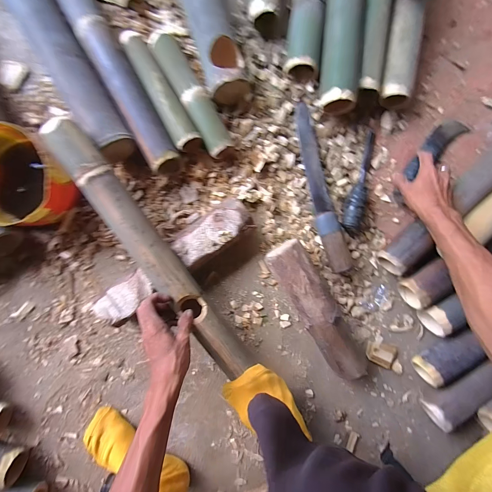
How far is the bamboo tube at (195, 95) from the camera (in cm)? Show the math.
Endpoints: (155, 32), (226, 156)
Real span ≈ 25.2 cm
Apparent span = √((226 − 155)² + (156 − 32)²) = 143 px
Focal length ≈ 270 px
Depth = focal length × real span / apparent span = 270 × 25.2 / 143 = 47.6 cm
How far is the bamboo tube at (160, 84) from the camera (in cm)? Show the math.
Endpoints: (123, 31), (194, 150)
Real span ≈ 24.1 cm
Apparent span = √((194 − 123)² + (150 − 31)²) = 139 px
Depth = focal length × real span / apparent span = 270 × 24.1 / 139 = 46.8 cm
